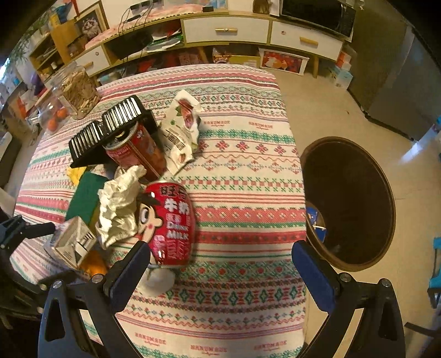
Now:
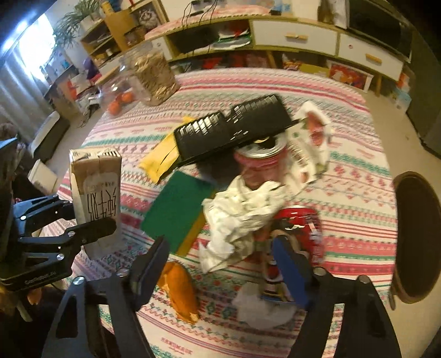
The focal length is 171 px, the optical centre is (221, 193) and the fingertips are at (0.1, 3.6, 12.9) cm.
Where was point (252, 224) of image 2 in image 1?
[118, 201]
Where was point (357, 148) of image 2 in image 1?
[250, 122]
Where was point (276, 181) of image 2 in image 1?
[140, 164]
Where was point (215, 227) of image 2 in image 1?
[101, 208]
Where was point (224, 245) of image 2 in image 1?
[105, 221]
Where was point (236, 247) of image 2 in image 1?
[117, 223]
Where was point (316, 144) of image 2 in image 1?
[188, 126]
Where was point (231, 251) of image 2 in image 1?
[109, 225]
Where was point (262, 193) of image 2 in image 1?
[127, 176]
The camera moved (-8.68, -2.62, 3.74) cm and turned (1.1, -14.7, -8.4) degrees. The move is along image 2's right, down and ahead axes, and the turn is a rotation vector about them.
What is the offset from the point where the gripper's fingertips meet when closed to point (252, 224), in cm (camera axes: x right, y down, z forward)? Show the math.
Match in image 1: (118, 201)
Lens distortion: too large to triangulate
Estimated depth ≈ 13.1 cm
Right of the camera = (x - centre x) * depth / focal length = (252 - 221) * 13.1 / 171 = 2.4 cm
Down from the camera = (y - centre y) * depth / focal length = (224 - 193) * 13.1 / 171 = 2.4 cm
From the fingertips = (right, down, depth) - fingertips = (2.4, 2.4, 13.1) - (0.1, 3.6, 12.9) = (2.3, -1.2, 0.2) cm
If I closed now, would that point be between the fingertips? maybe
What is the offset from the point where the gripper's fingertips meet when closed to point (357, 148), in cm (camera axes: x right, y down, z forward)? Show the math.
Match in image 1: (250, 122)
Lens distortion: too large to triangulate
Estimated depth ≈ 19.3 cm
Right of the camera ≈ 20.9 cm
Down from the camera ≈ -7.0 cm
From the fingertips = (right, down, depth) - fingertips = (20.9, -7.0, 19.3) - (0.1, 3.6, 12.9) = (20.8, -10.6, 6.4) cm
If I closed now, would that point be between the fingertips? no
